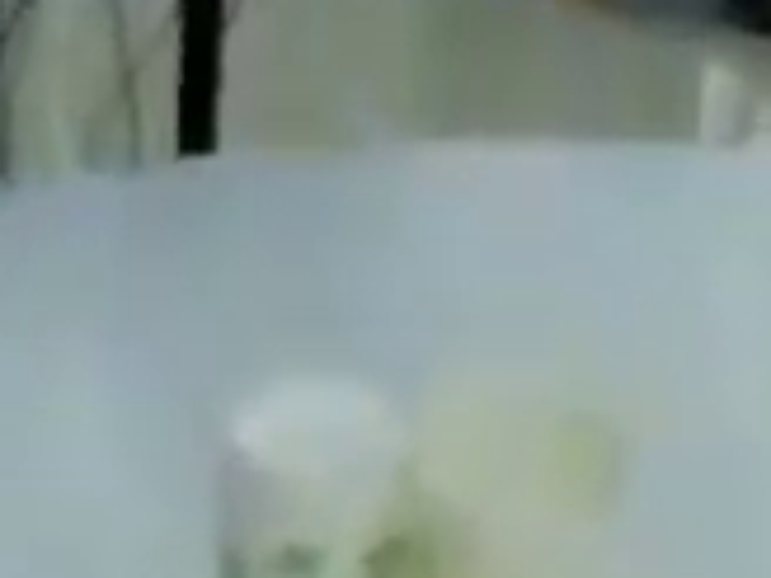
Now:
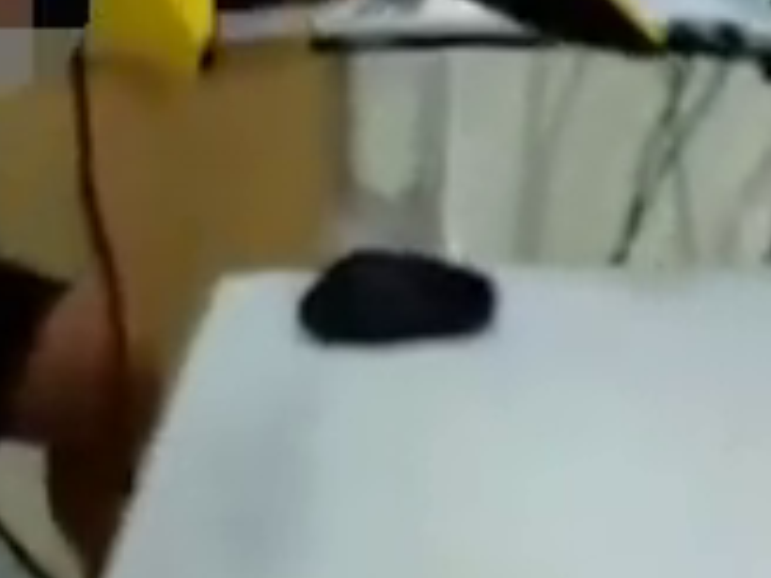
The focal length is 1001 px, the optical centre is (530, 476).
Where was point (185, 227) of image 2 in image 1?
out of view
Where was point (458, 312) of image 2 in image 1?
out of view
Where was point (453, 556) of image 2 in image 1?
out of view
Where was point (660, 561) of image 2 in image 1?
out of view
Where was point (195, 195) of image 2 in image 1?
out of view
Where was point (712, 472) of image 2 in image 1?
out of view
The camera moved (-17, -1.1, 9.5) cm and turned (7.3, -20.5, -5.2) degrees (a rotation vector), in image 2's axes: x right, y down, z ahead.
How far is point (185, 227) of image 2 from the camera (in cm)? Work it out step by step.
Same point in image 1: out of view, so can't triangulate
Depth ≈ 180.2 cm
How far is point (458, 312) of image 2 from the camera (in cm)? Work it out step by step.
Same point in image 1: out of view, so can't triangulate
Depth ≈ 48.6 cm
